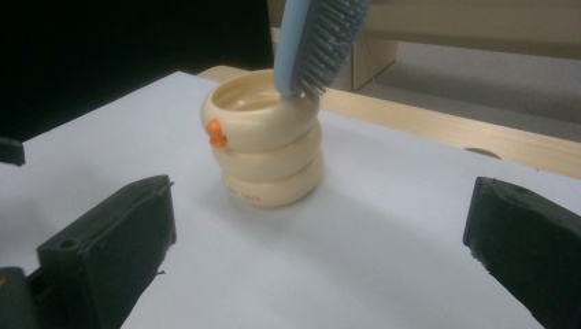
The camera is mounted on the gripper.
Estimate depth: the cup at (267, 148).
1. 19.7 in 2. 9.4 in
2
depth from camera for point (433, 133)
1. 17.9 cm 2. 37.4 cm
2
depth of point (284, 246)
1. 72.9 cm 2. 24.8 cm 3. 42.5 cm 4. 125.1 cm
2
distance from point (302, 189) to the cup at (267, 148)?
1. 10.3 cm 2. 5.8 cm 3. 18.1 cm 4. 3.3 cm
2
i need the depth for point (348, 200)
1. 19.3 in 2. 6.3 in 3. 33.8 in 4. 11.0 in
4
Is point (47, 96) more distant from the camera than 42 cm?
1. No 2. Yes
2
